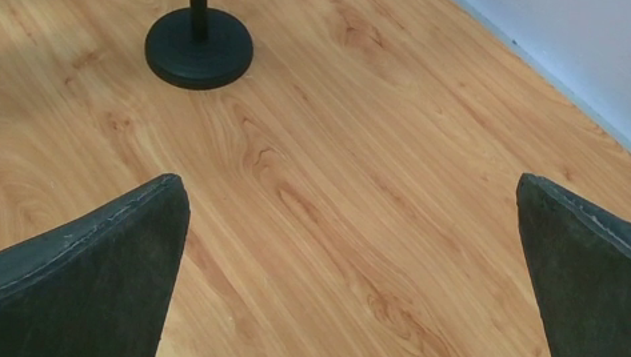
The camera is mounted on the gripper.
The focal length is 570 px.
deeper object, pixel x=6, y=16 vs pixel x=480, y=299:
Pixel x=6, y=16
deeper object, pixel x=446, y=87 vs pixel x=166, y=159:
Pixel x=446, y=87
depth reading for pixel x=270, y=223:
50.9 centimetres
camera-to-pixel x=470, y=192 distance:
55.1 centimetres
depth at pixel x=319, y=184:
53.6 centimetres
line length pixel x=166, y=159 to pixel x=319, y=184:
14.1 centimetres
